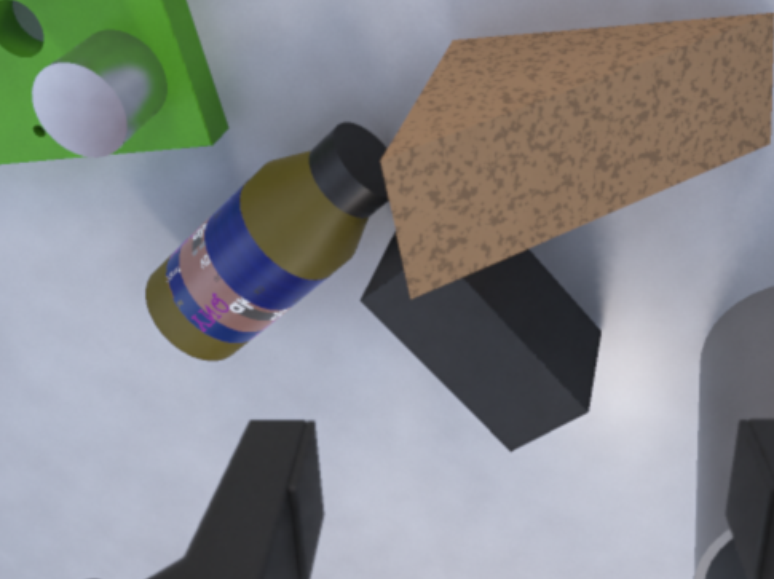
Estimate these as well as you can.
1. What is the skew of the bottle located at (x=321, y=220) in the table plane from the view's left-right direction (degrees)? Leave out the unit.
47
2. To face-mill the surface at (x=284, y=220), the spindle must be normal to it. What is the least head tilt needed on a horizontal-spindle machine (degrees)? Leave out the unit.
61
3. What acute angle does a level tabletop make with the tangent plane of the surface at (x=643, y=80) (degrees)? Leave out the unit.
41
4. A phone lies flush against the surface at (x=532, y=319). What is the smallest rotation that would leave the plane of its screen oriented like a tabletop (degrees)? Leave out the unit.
90
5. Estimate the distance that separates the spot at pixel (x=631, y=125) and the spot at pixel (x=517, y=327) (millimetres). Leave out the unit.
78
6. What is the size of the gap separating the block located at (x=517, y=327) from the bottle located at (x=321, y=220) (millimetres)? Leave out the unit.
9
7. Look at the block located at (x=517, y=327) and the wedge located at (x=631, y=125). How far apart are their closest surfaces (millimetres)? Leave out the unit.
7
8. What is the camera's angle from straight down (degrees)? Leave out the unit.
37
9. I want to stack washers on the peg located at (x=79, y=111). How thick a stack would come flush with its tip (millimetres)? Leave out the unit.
30
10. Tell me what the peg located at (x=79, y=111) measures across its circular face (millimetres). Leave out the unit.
32
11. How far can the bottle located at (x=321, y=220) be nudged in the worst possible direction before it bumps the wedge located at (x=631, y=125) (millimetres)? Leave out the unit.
21
